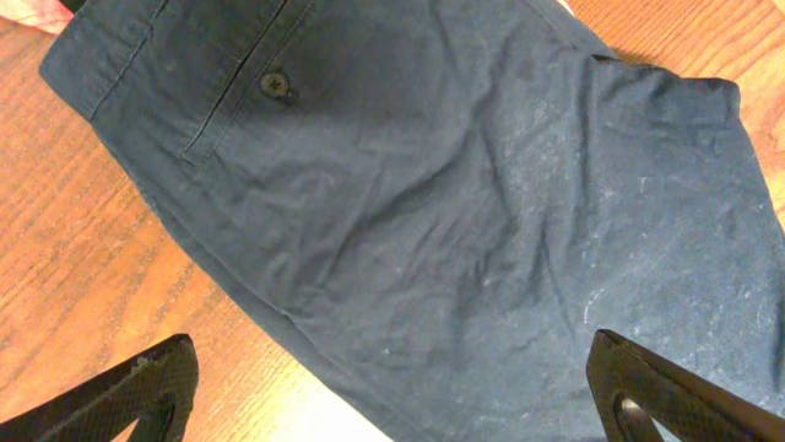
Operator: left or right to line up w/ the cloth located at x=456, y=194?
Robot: Right.
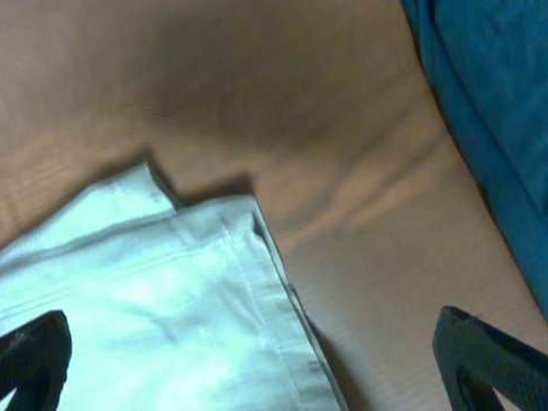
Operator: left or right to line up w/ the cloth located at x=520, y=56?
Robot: Right.
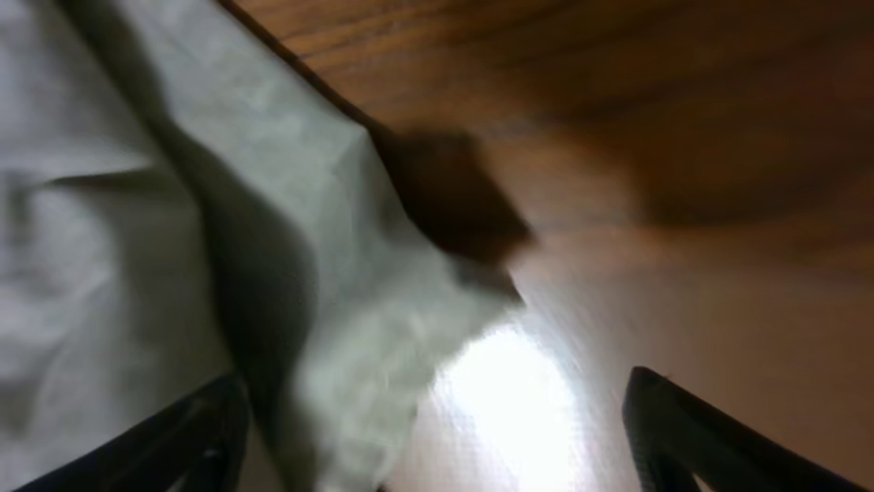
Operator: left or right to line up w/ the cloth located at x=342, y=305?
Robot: Left.
